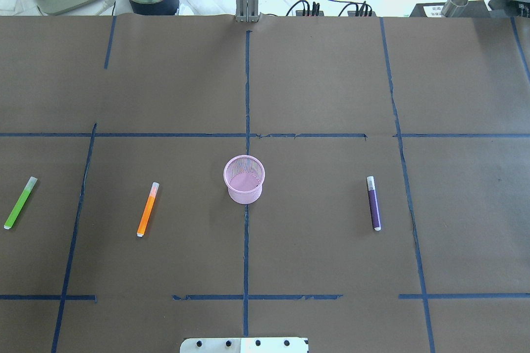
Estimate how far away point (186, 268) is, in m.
0.778
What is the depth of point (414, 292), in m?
0.763
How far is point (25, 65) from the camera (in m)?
0.972
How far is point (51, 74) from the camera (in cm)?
96.3
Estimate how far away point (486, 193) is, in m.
0.846
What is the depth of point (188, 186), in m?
0.849
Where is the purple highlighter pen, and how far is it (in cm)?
(374, 208), 82.4 cm
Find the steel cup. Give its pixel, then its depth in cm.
(450, 9), 108.1 cm
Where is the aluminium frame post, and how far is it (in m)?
(247, 11), 0.990 m
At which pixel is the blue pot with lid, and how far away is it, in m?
(146, 7), 1.099 m
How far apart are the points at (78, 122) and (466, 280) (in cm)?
102.2
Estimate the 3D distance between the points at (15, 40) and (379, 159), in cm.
107.6
